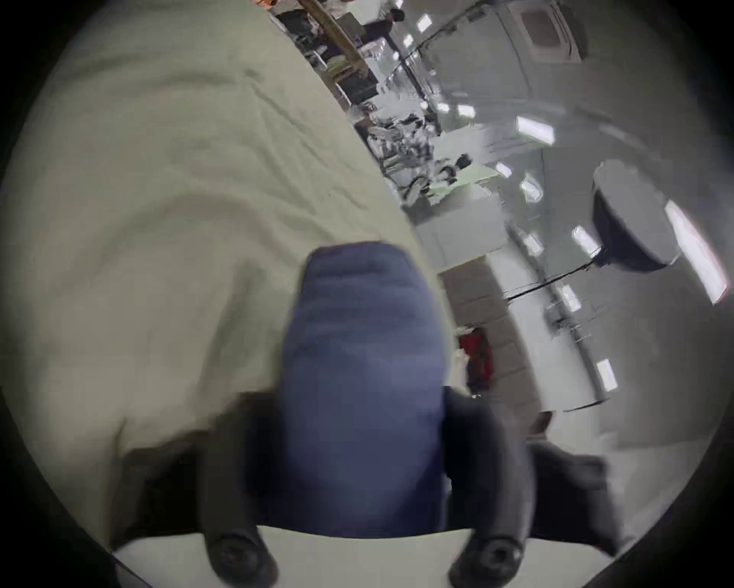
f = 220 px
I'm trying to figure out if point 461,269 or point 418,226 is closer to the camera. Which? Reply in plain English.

The closer one is point 461,269.

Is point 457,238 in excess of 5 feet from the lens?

yes

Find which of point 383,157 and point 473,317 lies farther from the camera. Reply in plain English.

Point 383,157 is further away.

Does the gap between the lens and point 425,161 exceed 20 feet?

no

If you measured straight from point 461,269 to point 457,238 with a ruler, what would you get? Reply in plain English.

It comes to 7.3 feet.

